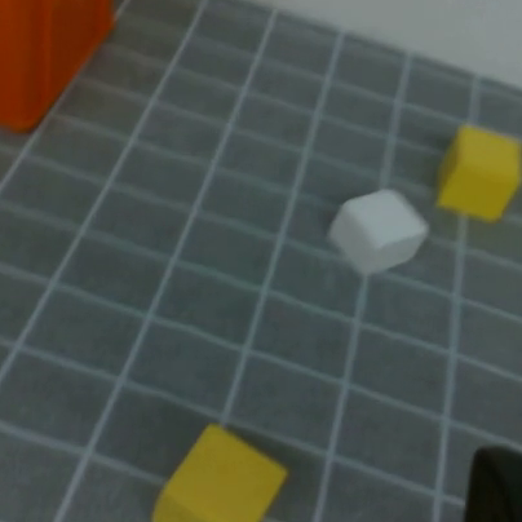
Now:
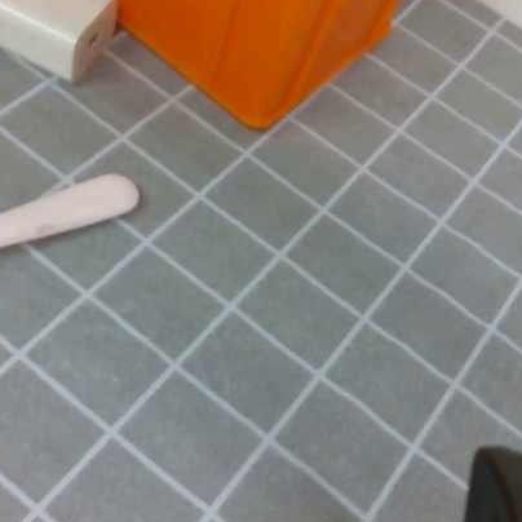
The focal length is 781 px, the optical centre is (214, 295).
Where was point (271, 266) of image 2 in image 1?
[78, 240]
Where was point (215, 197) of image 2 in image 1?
[7, 196]
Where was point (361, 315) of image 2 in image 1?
[170, 259]
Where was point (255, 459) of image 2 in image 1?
[114, 399]
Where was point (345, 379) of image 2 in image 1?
[172, 313]
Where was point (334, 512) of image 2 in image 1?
[195, 420]
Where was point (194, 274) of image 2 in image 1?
[9, 266]
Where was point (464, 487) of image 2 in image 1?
[295, 366]
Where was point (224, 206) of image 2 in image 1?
[18, 202]
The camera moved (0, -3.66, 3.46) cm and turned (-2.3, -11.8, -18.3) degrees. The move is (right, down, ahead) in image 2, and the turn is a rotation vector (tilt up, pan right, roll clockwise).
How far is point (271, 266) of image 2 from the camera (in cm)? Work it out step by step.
In image 1: (78, 240)
Lens distortion: small
With the camera's turn undone = (78, 240) rotated by (2.3, 11.8, 18.3) degrees = (266, 195)
Parallax in y = 195 - 266 = -71 px
Pixels from centre = 195 - 295 = -100 px
Depth = (focal length · move down - pixels from centre · move ahead) / parallax = (781 · (-3.66) - (-100) · 3.46) / (-71) = (-2858.46 - (-346)) / (-71) = -2512.46 / (-71) = 35.4 cm
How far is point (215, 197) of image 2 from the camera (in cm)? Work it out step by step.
In image 1: (7, 196)
Lens distortion: small
With the camera's turn undone = (7, 196) rotated by (2.3, 11.8, 18.3) degrees = (214, 134)
Parallax in y = 134 - 197 = -63 px
Pixels from centre = 134 - 295 = -161 px
Depth = (focal length · move down - pixels from centre · move ahead) / parallax = (781 · (-3.66) - (-161) · 3.46) / (-63) = (-2858.46 - (-557.06)) / (-63) = -2301.4 / (-63) = 36.5 cm
